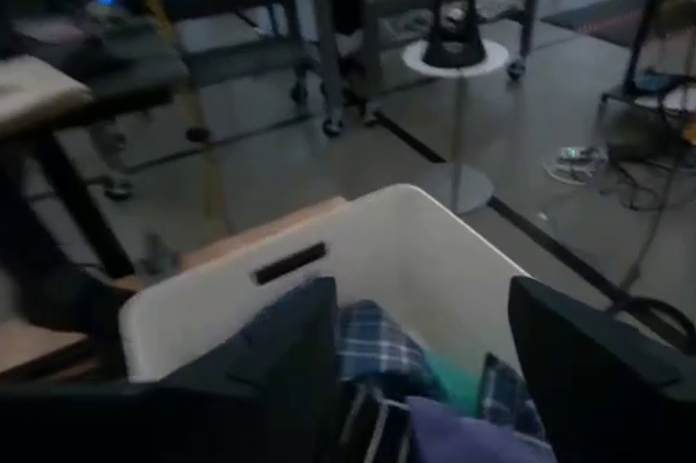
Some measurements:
To fix the centring error on the grey garment seen at (456, 440), should the camera be rotated right or left?
Answer:
right
To centre the grey garment seen at (456, 440) by extending the frame, which side should I extend, left or right?
Answer:
right
